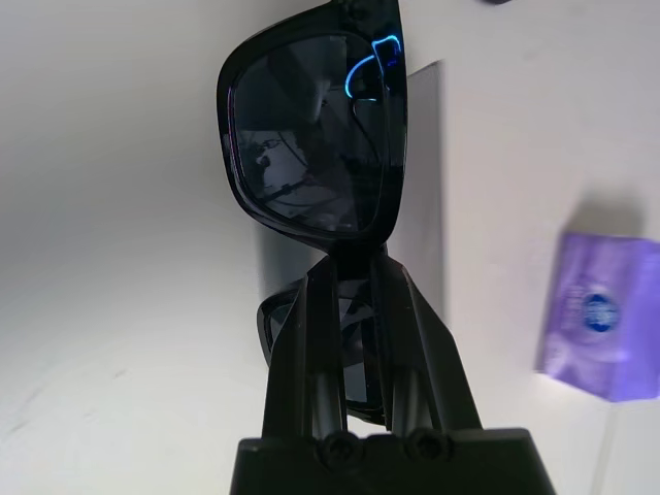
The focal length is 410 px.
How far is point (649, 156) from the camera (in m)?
0.383
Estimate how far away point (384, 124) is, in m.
0.113
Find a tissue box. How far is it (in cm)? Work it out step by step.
Location: (601, 340)
Endpoints: (597, 395), (611, 237)
Apparent size = sqrt((611 - 597)^2 + (395 - 237)^2) = 159 px
Actual size: about 11.5 cm
Depth = focal length * actual size / apparent size = 410 * 11.5 / 159 = 29.7 cm
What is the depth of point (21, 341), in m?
0.176
